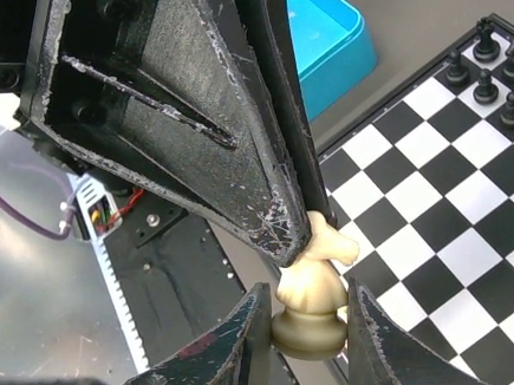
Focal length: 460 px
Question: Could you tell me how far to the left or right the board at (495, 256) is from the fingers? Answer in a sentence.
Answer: For the fingers to line up with the board at (495, 256), the hand should shift 13.4 cm right.

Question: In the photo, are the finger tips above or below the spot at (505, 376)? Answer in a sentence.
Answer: In the photo, the finger tips are above the spot at (505, 376).

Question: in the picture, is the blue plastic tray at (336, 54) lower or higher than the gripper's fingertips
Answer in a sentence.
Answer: In the picture, the blue plastic tray at (336, 54) appears higher than the gripper's fingertips.

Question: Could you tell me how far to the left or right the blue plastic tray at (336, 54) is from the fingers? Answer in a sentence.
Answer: For the fingers to line up with the blue plastic tray at (336, 54), the hand should shift 1.7 cm right.

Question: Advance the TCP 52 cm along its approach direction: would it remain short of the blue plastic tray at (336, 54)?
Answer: no

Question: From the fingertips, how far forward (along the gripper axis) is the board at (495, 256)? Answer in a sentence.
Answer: Only counting the approach direction, the board at (495, 256) is forward of the fingertip plane by 12.9 cm.

